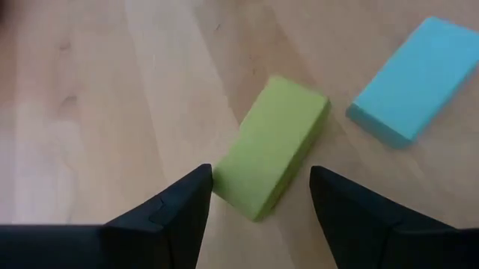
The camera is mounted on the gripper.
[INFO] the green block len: 0.060 metres
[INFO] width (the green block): 0.031 metres
